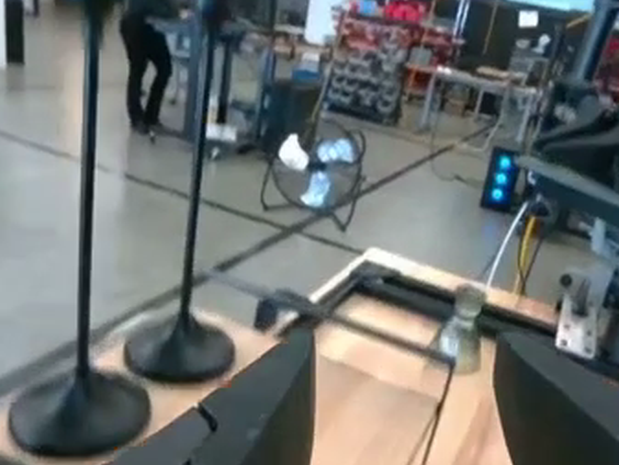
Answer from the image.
Operator: How far from the camera would you say point (63, 241) is? Answer in a sentence.
Robot: As far as I can tell, point (63, 241) is 2.79 m from the camera.
Operator: How far from the camera would you say point (392, 269) is? Answer in a sentence.
Robot: As far as I can tell, point (392, 269) is 0.90 m from the camera.
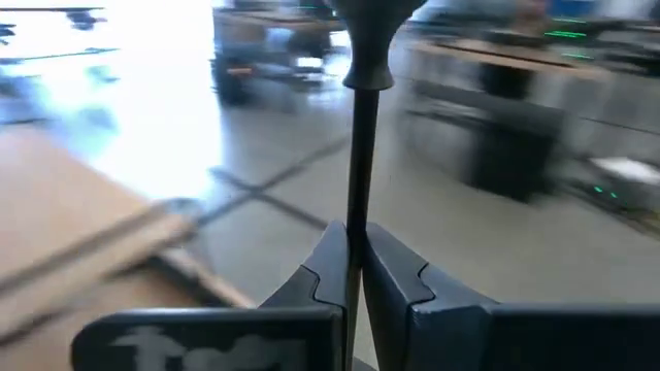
Operator: How far from the camera would you say point (296, 115) is? Answer in a sentence.
Robot: As far as I can tell, point (296, 115) is 3.34 m from the camera.
Operator: How far from the camera would you say point (647, 134) is? Answer in a sentence.
Robot: As far as I can tell, point (647, 134) is 2.97 m from the camera.
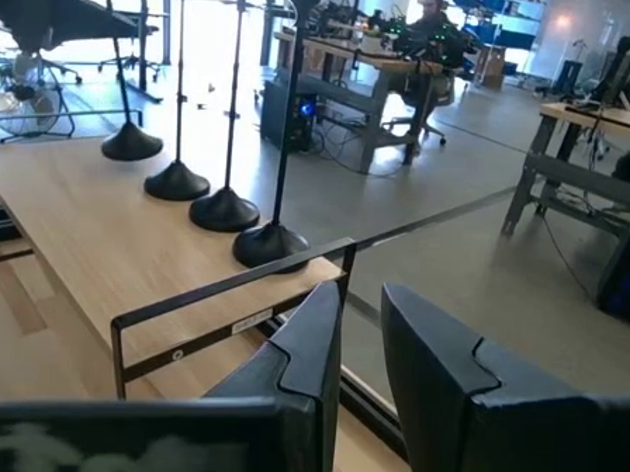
Operator: How far from the camera would you say point (557, 233) is? Answer in a sentence.
Robot: As far as I can tell, point (557, 233) is 2.97 m from the camera.
Operator: How far from the camera would you say point (252, 197) is? Answer in a sentence.
Robot: As far as I can tell, point (252, 197) is 2.85 m from the camera.
